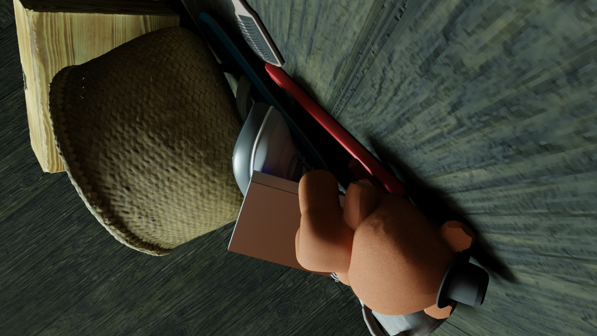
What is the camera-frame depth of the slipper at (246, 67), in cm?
60.0
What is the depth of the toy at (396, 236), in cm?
36.8
